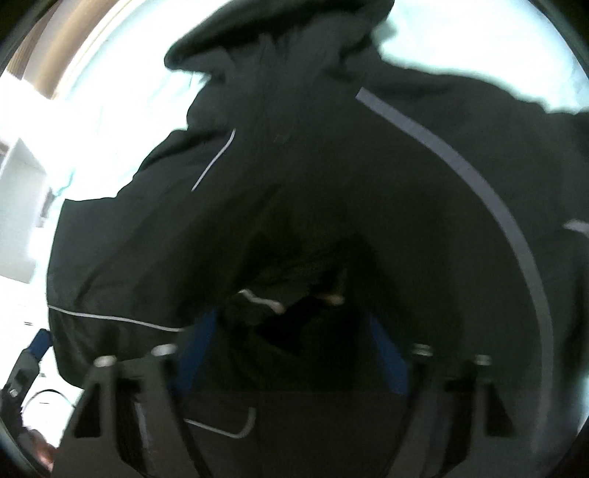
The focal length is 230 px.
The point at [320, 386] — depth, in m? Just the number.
0.126
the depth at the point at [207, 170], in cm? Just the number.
19.6
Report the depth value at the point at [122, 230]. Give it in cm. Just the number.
21.6
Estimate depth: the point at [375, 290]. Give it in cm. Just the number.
12.8
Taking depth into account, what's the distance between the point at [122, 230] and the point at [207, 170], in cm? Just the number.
13.5
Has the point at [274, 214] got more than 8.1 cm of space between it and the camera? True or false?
true
